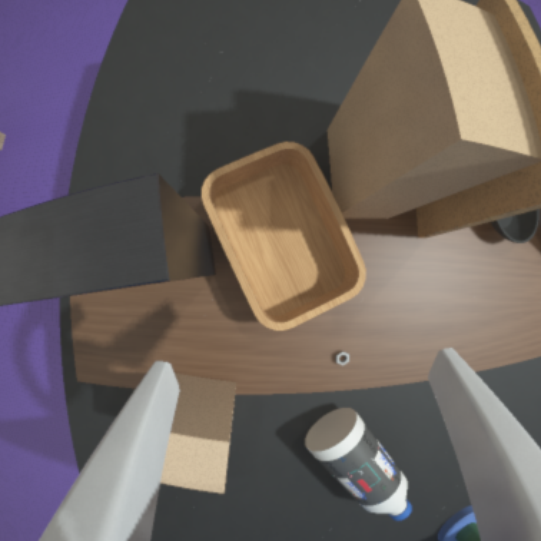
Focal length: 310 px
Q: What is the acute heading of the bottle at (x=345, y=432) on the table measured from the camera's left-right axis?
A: 54°
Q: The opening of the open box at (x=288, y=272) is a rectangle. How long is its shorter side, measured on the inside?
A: 0.091 meters
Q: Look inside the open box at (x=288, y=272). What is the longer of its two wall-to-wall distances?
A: 0.136 meters
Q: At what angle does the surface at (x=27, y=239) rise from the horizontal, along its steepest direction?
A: 0°
